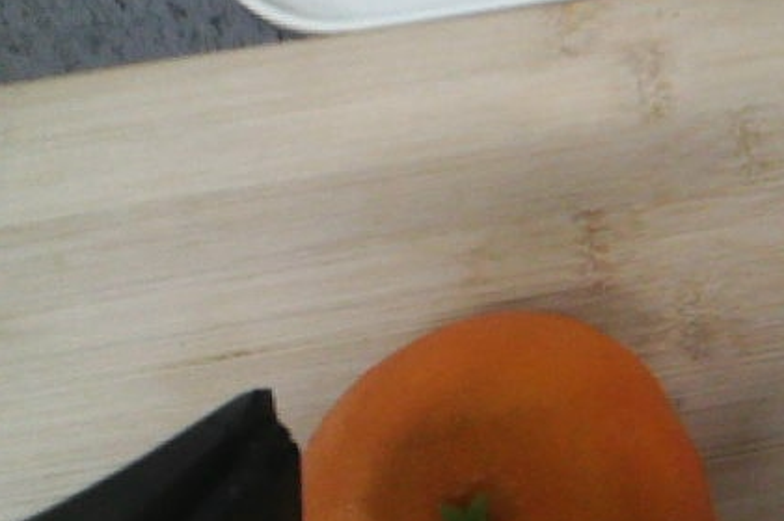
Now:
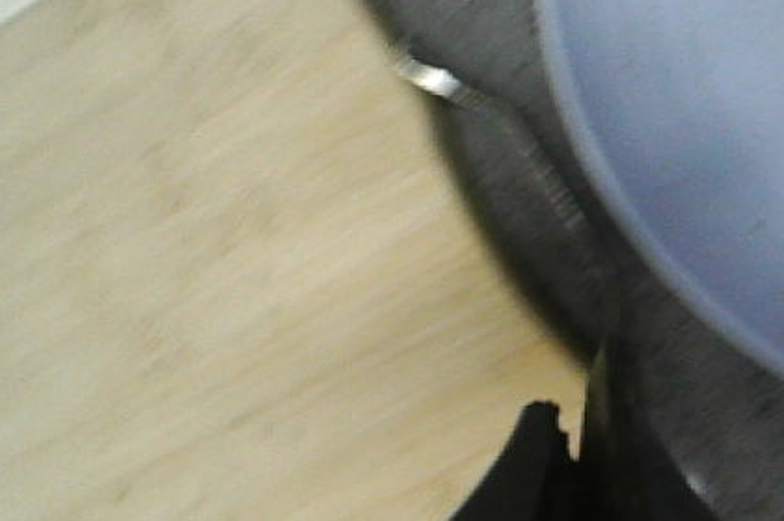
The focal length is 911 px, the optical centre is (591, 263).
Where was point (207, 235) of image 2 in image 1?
hidden
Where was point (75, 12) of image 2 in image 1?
[525, 44]
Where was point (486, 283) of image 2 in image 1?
out of view
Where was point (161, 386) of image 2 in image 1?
hidden
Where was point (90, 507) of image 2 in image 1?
out of view
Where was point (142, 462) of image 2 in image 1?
out of view
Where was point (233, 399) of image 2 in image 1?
out of view
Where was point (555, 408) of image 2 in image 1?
on the gripper
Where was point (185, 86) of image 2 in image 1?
[627, 166]
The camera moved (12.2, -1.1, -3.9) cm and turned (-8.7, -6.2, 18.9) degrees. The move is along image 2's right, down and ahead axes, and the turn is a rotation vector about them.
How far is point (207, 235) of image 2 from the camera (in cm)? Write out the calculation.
Match in image 1: hidden, so can't triangulate
Estimated depth: about 23.5 cm
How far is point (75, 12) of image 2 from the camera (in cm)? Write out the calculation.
Match in image 1: (525, 44)
Lens distortion: small
With the camera's turn undone = (525, 44) rotated by (8.7, 6.2, -18.9) degrees = (528, -86)
Shift in x = 528 - 75 = 453 px
Pixels from centre = 528 - 591 = -63 px
Depth = (focal length * move right - pixels from centre * move ahead) / shift = (911 * 12.2 - (-63) * (-3.9)) / 453 = (11114.2 - 245.7) / 453 = 10868.5 / 453 = 24.0 cm
